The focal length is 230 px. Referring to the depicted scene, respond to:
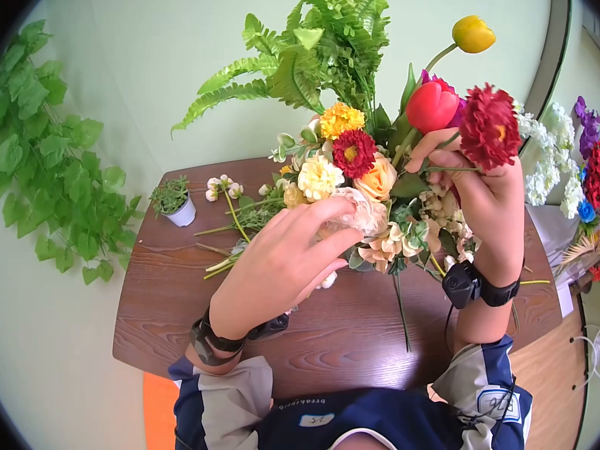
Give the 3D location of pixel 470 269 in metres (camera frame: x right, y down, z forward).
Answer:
(0.179, 0.046, 0.193)

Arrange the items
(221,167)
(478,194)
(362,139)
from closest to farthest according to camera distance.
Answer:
1. (478,194)
2. (362,139)
3. (221,167)

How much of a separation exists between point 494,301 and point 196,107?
13.49 inches

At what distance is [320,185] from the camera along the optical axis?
0.198 m

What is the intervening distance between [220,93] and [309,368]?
0.411m

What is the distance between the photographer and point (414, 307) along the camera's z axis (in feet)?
1.231

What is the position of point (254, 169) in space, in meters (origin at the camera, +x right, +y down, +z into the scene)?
(-0.129, -0.155, 0.626)

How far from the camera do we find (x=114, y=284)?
0.674 m

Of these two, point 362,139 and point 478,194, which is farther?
point 362,139

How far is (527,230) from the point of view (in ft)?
1.366

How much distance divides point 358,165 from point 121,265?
748 mm

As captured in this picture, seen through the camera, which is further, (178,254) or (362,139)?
(178,254)

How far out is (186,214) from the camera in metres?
0.516

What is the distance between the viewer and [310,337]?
0.370 meters

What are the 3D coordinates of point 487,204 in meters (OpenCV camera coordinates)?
(0.129, -0.015, 0.121)

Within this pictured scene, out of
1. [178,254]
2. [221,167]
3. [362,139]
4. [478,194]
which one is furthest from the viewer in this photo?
[221,167]

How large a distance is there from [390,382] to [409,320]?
0.394ft

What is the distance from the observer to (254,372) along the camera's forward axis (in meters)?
0.293

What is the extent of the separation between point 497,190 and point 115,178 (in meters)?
0.750

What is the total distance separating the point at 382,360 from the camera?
334mm

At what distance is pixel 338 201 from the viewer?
178 mm

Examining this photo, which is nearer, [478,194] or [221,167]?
[478,194]

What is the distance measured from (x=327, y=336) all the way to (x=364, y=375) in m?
0.100
